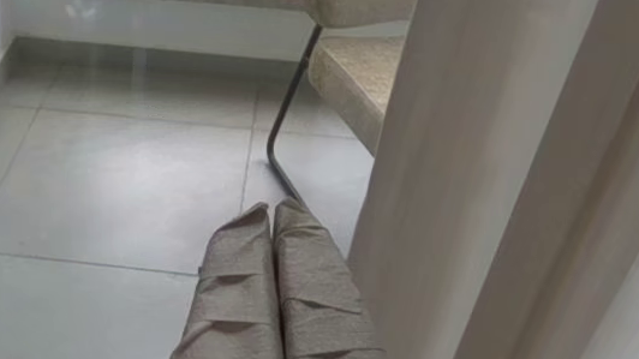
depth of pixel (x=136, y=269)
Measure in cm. about 157.5 centimetres
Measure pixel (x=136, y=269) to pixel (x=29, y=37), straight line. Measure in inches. about 34.1 inches
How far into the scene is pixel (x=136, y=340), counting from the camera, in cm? about 144.5 centimetres
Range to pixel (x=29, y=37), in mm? about 2073 millimetres
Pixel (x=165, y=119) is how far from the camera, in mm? about 1938 millimetres
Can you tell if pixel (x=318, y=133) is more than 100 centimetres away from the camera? yes
